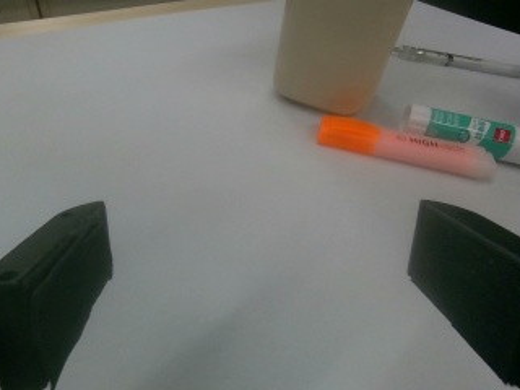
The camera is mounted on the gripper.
To centre the orange highlighter at 351,134 by extending the frame, which side should I extend, left or right?
1. left
2. right
2.

Moving the pen at 418,54 away from the photo's centre by pushing: which side is the pusher on, left or right?
1. right
2. left
2.

With the camera turning rightward, would whatever is at the centre of the current view leave the shot later or earlier than the pen at 418,54?
1. earlier
2. later
1.

Suppose scene points in front of the lens get negative z values. Which object's z is the maximum of the two, the pen at 418,54 or the orange highlighter at 351,134?
1. the pen
2. the orange highlighter
2.

If the picture were mirrored top-to-bottom, would the orange highlighter at 351,134 then sit nearer the bottom edge than the pen at 418,54?
1. yes
2. no
2.

